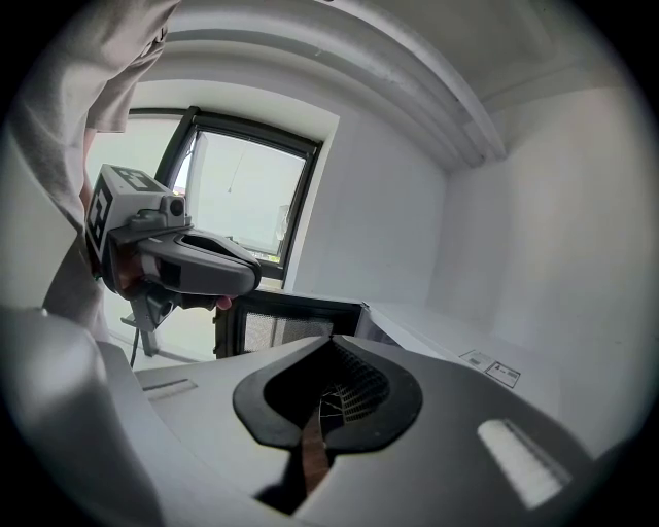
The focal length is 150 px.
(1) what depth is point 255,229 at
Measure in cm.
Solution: 103.6 cm
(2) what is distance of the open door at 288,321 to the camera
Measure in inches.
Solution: 13.7 in
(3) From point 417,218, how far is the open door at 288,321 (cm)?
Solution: 101.9 cm
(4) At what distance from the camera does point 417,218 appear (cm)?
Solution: 96.5 cm
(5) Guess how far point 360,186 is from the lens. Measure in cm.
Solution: 77.5 cm
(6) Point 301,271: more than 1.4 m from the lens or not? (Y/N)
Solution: N
